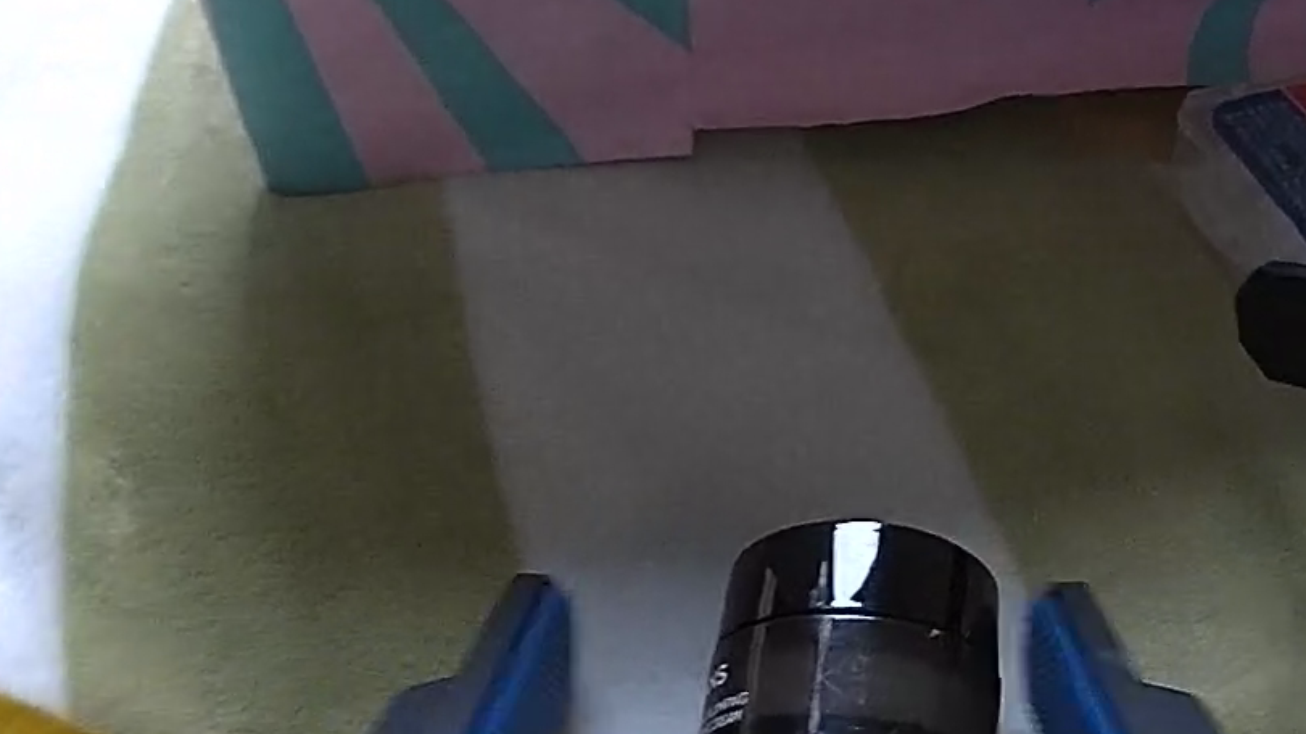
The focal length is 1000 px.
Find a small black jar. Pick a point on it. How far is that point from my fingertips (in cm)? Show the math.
Where the fingertips would meet: at (801, 605), depth ≈ 13.1 cm
Small black jar: at (846, 686), depth ≈ 10.0 cm
Forward = object depth - fingertip depth = 10.0 - 13.1 = -3.1 cm
Right of the fingertips ≈ 0.5 cm
Down from the fingertips ≈ 0.1 cm
Distance = √(forward² + right² + down²) = √((-3.1)² + 0.5² + 0.1²) = 3.1 cm
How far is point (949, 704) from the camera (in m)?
0.10
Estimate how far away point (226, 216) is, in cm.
16.2
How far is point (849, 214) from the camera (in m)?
0.18
